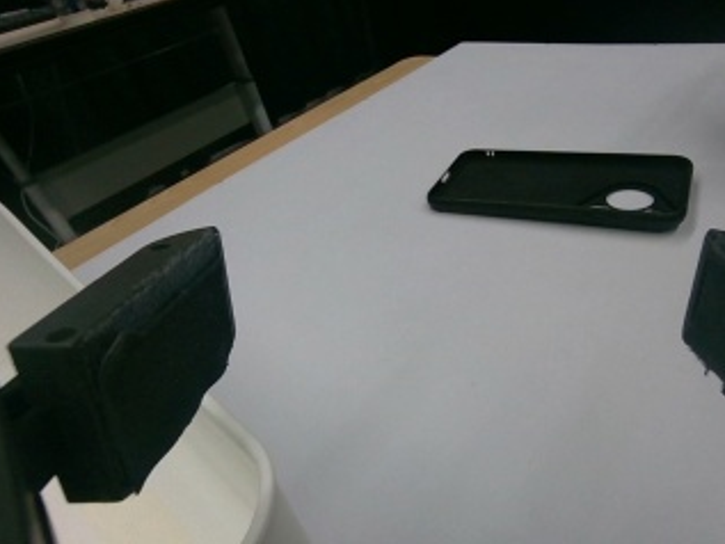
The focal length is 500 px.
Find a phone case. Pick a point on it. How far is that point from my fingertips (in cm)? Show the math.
Where the fingertips would meet: pixel (446, 248), depth ≈ 10.8 cm
Phone case: pixel (566, 186), depth ≈ 34.8 cm
Ahead = object depth - fingertip depth = 34.8 - 10.8 = 24.0 cm
Right of the fingertips ≈ 9.4 cm
Down from the fingertips ≈ -5.4 cm
Total distance = √(ahead² + right² + down²) = √(24.0² + 9.4² + (-5.4)²) = 26.3 cm
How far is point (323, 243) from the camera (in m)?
0.345
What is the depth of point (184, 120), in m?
1.698
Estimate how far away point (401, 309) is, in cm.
27.7
